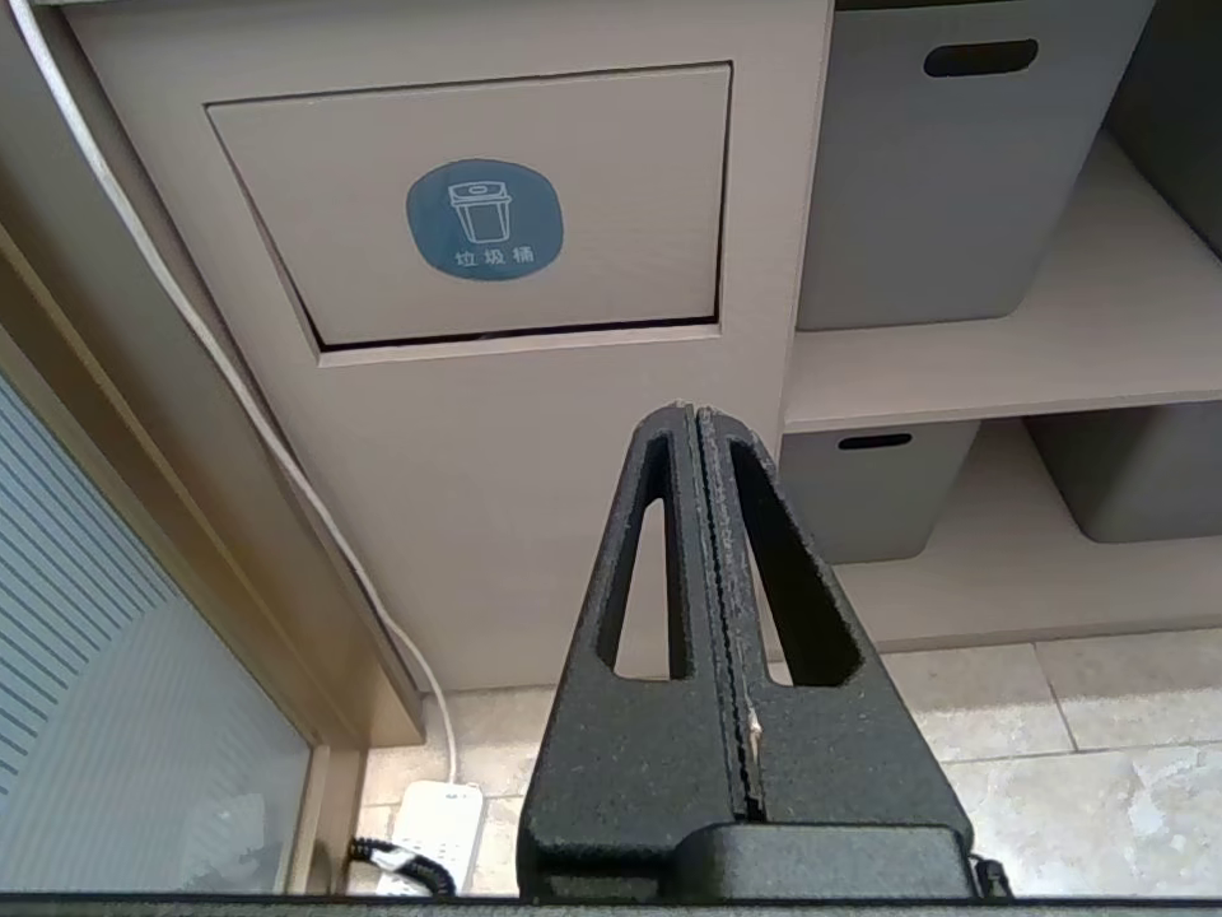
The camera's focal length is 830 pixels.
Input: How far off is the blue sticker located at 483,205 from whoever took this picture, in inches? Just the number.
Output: 20.8
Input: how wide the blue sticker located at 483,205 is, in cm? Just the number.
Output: 9.9
